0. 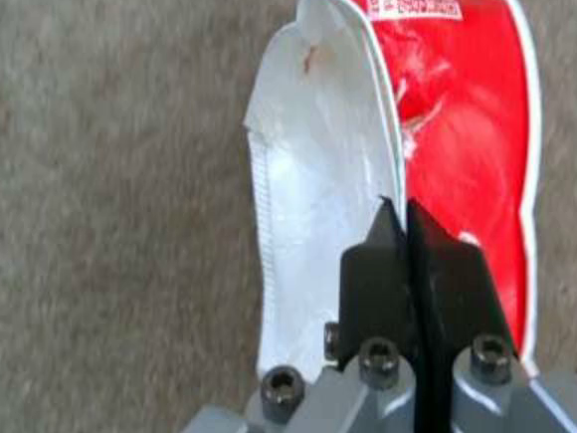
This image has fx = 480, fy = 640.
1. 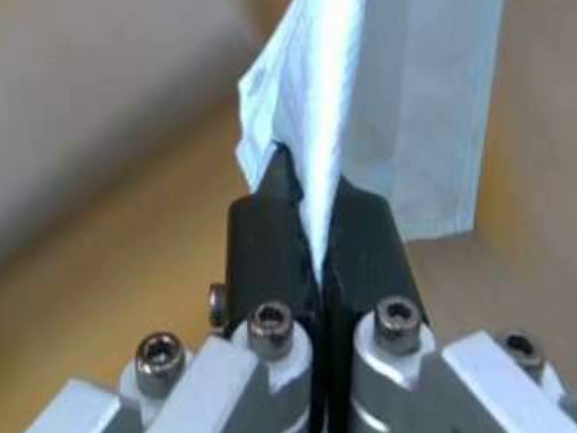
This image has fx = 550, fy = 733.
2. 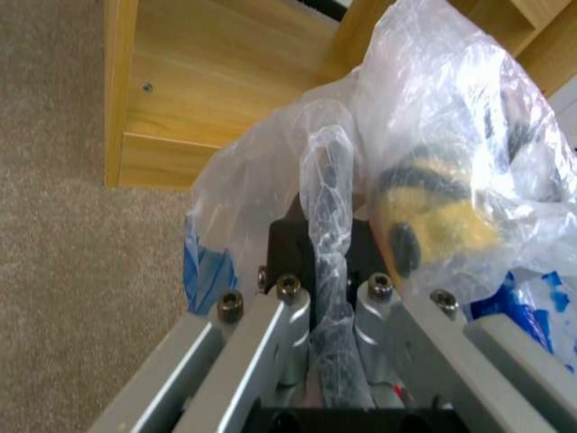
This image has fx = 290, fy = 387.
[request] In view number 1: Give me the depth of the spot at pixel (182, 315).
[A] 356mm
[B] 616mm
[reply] [B]
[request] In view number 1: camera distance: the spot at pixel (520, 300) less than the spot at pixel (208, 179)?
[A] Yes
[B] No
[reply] [A]
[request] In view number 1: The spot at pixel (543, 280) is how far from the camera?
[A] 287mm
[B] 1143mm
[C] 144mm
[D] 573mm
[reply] [D]
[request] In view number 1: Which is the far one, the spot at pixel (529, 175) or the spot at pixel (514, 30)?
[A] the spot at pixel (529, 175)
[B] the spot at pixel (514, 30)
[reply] [B]
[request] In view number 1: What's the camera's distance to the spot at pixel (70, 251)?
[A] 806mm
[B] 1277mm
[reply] [A]
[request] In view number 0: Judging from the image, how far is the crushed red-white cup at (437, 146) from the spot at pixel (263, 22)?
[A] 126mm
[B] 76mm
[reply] [A]
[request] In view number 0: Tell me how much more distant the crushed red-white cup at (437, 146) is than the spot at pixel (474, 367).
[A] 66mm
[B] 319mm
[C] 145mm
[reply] [A]
